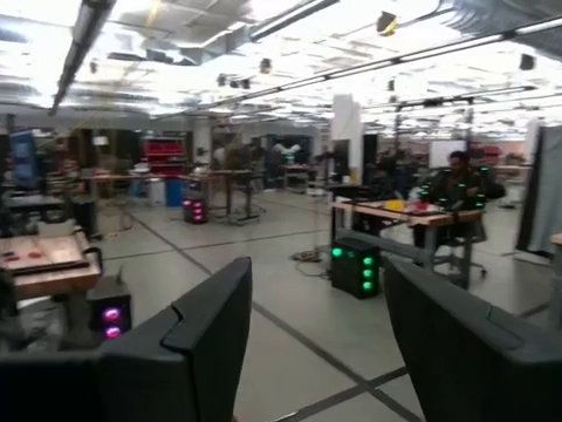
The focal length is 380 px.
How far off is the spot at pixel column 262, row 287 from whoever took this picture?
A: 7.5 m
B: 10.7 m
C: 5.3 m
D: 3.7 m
D
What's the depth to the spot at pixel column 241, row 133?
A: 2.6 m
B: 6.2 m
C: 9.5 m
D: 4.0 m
B
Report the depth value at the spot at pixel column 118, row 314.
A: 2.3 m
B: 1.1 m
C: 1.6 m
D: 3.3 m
A
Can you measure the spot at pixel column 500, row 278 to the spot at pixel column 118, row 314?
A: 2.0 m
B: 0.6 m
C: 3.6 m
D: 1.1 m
C
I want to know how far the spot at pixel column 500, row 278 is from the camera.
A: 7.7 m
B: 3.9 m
B
